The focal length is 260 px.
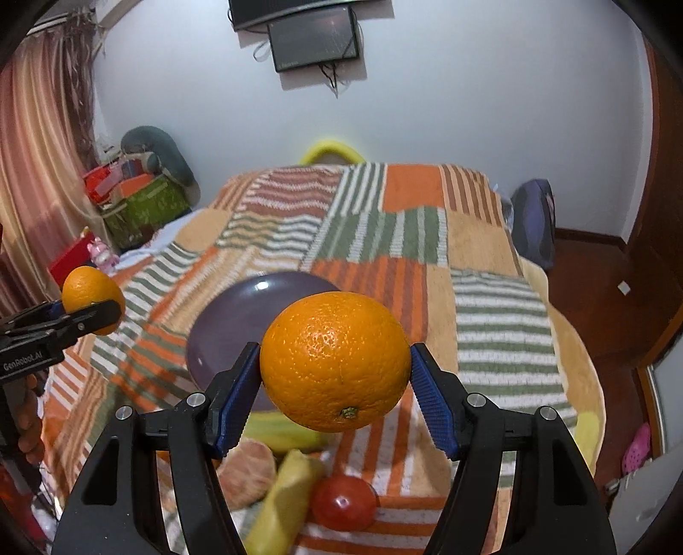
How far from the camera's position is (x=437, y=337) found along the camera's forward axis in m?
0.254

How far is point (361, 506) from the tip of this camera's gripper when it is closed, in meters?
0.114

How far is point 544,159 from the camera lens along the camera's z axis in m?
0.943

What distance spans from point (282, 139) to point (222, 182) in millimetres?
485

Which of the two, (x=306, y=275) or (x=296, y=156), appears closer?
(x=306, y=275)

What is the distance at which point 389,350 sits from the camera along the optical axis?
0.308 ft

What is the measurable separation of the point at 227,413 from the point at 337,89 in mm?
1320

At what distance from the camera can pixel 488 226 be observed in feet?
1.284

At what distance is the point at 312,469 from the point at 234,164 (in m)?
1.538

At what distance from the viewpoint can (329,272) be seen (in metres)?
0.365

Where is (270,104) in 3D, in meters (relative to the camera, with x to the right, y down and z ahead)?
(-0.321, -0.897, 1.082)

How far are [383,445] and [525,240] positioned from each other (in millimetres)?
1229

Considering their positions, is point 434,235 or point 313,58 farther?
point 313,58

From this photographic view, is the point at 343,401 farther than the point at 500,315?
No

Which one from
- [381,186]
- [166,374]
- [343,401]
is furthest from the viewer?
[381,186]

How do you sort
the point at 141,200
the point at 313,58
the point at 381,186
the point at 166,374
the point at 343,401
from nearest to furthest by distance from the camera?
the point at 343,401 → the point at 166,374 → the point at 381,186 → the point at 313,58 → the point at 141,200

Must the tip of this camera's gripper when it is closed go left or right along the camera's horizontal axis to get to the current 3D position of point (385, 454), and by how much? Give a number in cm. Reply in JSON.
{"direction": "right", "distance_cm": 4.1}

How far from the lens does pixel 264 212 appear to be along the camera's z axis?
50.1cm

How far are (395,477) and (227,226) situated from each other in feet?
1.631

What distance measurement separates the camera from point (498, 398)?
192mm

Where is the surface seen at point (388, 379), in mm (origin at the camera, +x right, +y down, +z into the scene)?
(20, 35, 92)

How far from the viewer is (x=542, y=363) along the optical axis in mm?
204

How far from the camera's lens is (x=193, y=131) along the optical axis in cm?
120.6

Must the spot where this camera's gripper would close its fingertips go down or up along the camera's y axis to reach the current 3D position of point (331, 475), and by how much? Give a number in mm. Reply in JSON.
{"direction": "down", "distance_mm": 120}

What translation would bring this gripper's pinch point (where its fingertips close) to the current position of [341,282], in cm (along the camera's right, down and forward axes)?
(0.8, -3.7, 22.0)

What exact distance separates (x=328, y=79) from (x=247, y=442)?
1333 mm

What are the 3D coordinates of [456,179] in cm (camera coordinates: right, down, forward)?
(24.3, -20.6, 45.7)
